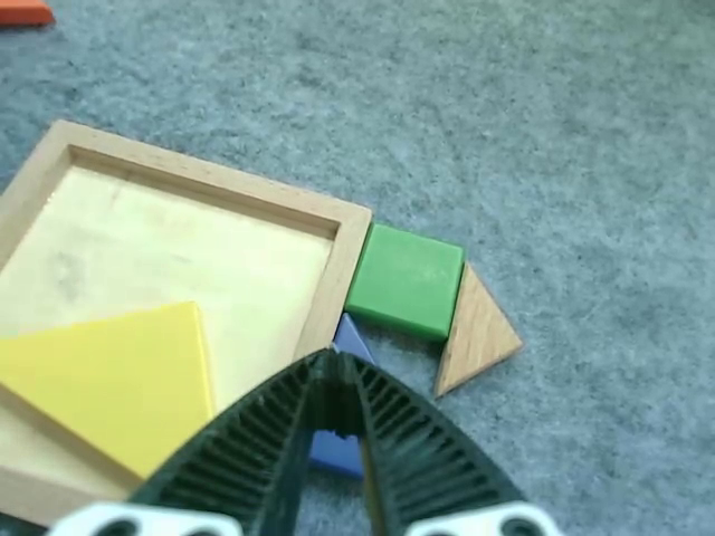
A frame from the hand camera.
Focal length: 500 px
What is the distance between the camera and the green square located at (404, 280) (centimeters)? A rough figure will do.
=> 17
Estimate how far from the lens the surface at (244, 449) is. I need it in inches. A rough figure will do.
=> 4
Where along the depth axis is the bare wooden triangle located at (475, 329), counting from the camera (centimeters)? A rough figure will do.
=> 17
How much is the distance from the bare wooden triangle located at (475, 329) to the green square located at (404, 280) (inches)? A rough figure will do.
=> 1
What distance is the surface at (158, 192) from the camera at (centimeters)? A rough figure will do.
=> 18
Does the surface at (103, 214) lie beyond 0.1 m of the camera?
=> yes
